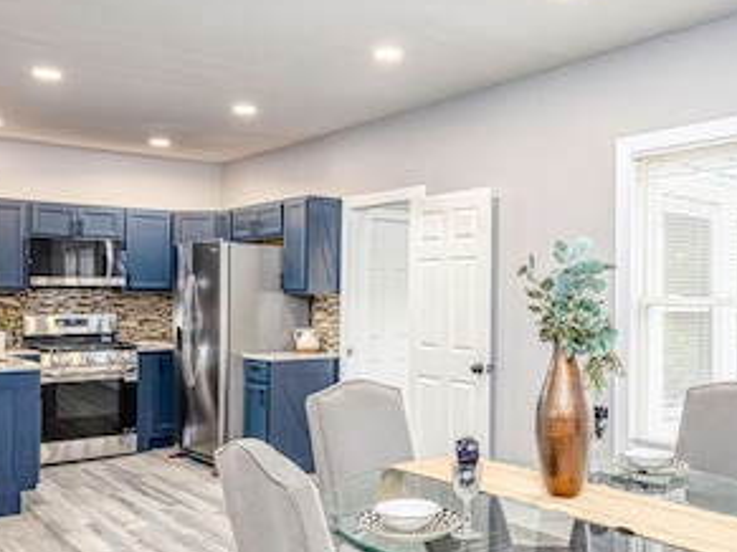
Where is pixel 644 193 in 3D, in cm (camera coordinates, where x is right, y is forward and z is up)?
(144, 401, 43)

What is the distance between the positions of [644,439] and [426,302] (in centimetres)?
183

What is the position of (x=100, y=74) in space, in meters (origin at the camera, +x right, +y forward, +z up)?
(-1.58, 4.97, 1.20)

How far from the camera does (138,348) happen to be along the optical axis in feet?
23.0

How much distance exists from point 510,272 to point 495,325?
0.34 meters

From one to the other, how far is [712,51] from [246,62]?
2492 millimetres

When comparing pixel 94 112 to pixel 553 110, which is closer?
pixel 553 110

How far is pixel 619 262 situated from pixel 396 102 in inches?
83.6

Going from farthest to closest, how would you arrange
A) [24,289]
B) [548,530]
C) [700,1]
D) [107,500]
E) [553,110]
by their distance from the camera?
[24,289]
[107,500]
[553,110]
[700,1]
[548,530]

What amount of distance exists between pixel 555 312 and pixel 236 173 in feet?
20.0

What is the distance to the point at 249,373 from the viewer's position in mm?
6197

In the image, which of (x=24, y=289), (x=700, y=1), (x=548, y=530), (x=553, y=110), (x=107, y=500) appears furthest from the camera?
(x=24, y=289)

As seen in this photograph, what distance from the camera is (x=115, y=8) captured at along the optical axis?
3.82m

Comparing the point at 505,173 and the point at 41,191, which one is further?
the point at 41,191

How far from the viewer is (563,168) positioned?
441 cm

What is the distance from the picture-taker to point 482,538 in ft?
6.63

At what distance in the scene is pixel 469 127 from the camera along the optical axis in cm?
512

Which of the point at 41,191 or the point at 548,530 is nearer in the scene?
the point at 548,530

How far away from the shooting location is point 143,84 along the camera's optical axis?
5174mm

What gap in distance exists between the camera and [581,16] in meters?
3.65

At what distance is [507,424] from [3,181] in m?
4.85

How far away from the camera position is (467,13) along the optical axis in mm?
3690

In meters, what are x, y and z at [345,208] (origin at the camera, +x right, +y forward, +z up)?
(-0.15, 6.24, 0.52)
